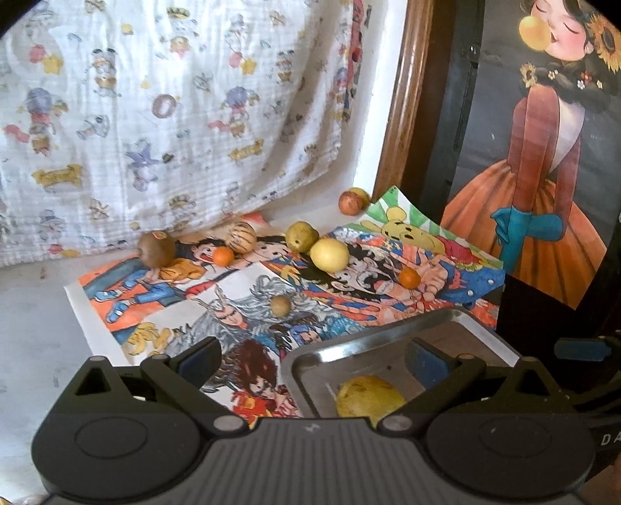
camera range to the spot at pixel [245, 404]: 238 mm
the spot at pixel [82, 325] distance from viewpoint: 270 mm
shallower of the spot at pixel [385, 218] and the spot at pixel [213, 244]: the spot at pixel [213, 244]
distance from camera to the spot at pixel [428, 381]: 111 mm
the spot at pixel [427, 332] range from camera: 371 mm
the spot at pixel [82, 325] distance from the spot at pixel [427, 332]: 457 mm
estimated depth of the spot at pixel [431, 436]: 52 mm
spatial distance the spot at pixel [428, 381] to the spot at pixel [431, 436]: 65 mm
